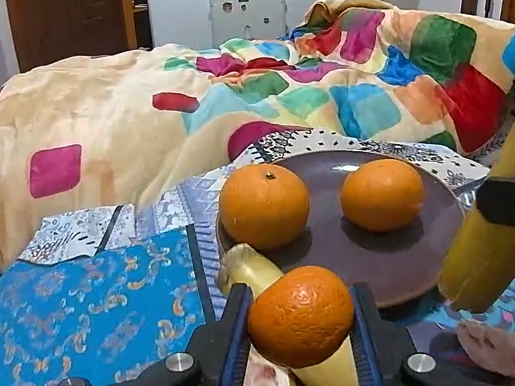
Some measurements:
Which would a tape measure from the camera show a bigger reading for, the banana seen at (331, 379) or the small orange seen at (381, 197)?
Answer:
The small orange
If the robot shifts sideways to the camera's right, does it go toward or away from the brown plate seen at (401, 264)?
Answer:
Toward
With only the camera's flash lighting them and equally reflective surfaces, which should I tell someone will look dimmer, the banana seen at (331, 379) or the small orange seen at (381, 197)?
Answer:
The small orange
